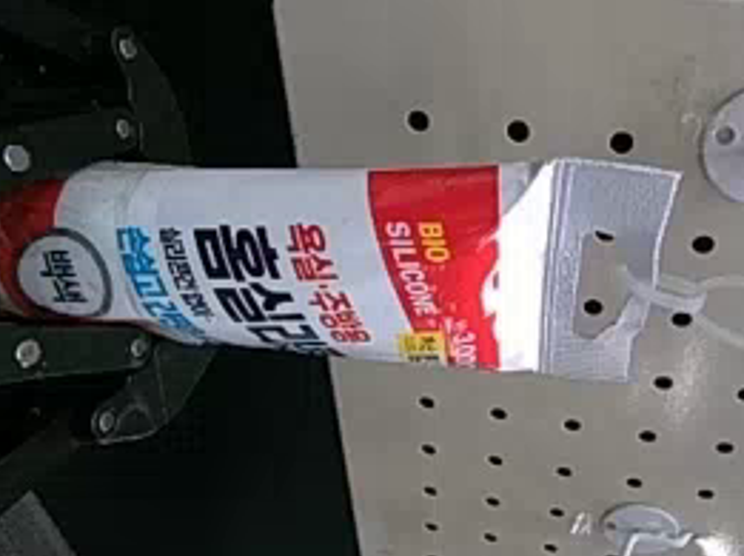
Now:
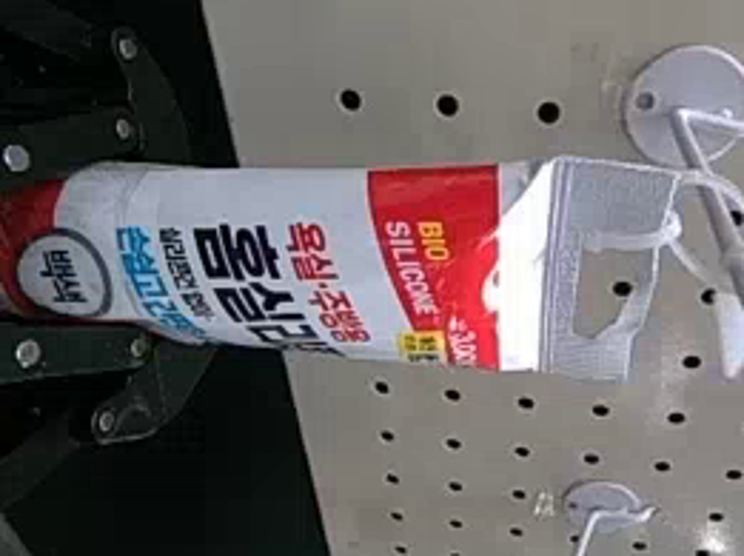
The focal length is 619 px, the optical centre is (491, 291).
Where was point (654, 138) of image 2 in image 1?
[732, 173]
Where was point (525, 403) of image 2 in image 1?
[572, 425]
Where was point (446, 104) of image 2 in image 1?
[516, 129]
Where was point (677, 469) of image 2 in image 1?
[720, 497]
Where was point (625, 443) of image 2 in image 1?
[670, 469]
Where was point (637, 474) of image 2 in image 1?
[679, 500]
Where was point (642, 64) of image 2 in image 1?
[724, 98]
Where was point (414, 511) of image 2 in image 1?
[450, 523]
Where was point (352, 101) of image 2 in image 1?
[420, 122]
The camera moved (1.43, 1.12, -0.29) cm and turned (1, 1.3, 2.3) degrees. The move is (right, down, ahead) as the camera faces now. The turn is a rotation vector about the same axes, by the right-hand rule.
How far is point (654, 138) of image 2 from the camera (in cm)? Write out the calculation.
In image 1: (732, 173)
Lens distortion: small
With the camera's turn undone = (732, 173) rotated by (-1, -1.3, -2.3) degrees = (711, 176)
Parallax in x = 711 - 654 = 57 px
Pixels from centre = 711 - 491 = 220 px
Depth = (focal length * move right - pixels from centre * move ahead) / parallax = (619 * 1.43 - 220 * (-0.29)) / 57 = (885.17 - (-63.8)) / 57 = 948.97 / 57 = 16.6 cm
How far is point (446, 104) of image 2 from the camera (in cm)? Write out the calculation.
In image 1: (516, 129)
Lens distortion: small
With the camera's turn undone = (516, 129) rotated by (-1, -1.3, -2.3) degrees = (496, 140)
Parallax in x = 496 - 446 = 50 px
Pixels from centre = 496 - 491 = 5 px
Depth = (focal length * move right - pixels from centre * move ahead) / parallax = (619 * 1.43 - 5 * (-0.29)) / 50 = (885.17 - (-1.45)) / 50 = 886.62 / 50 = 17.7 cm
